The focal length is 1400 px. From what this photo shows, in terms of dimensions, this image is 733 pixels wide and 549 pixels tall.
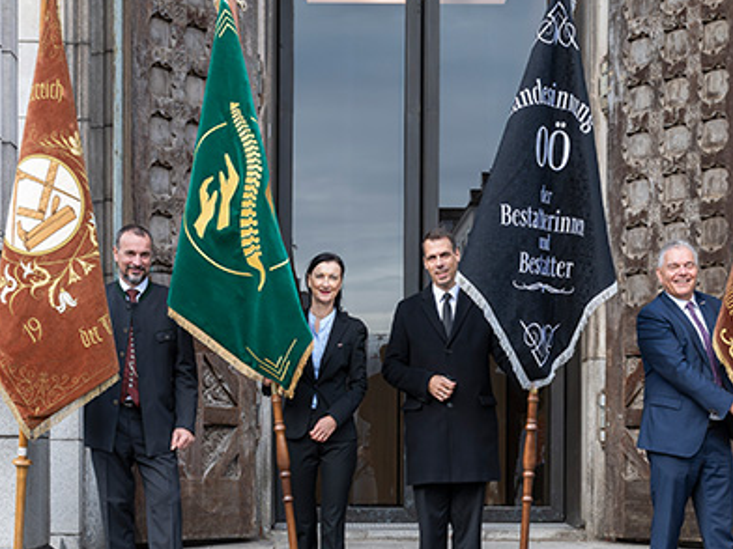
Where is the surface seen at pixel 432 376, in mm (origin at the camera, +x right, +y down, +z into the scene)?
(348, 535, 7315)

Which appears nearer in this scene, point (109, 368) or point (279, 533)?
point (109, 368)

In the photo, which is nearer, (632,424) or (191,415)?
(191,415)

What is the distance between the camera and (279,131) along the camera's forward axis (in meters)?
11.6

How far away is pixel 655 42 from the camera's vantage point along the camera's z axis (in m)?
10.5

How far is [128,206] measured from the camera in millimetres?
9852

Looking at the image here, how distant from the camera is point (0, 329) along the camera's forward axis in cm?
744

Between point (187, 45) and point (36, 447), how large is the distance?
3567 millimetres

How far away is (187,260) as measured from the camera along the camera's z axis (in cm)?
730

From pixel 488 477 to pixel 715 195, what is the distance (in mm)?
3720

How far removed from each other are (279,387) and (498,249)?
1.33 m

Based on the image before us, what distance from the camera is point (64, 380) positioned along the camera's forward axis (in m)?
7.34

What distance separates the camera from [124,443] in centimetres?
740

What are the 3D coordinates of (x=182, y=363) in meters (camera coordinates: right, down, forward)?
(-0.97, 0.47, 7.48)

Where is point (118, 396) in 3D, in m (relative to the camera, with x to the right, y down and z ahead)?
(-1.29, 0.64, 7.41)

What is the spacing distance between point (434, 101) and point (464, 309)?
4.51 metres

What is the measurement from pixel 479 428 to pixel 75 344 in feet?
7.00

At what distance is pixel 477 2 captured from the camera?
1192cm

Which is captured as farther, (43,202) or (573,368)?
(573,368)

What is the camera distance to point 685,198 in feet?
33.5

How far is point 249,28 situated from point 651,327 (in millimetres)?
4668
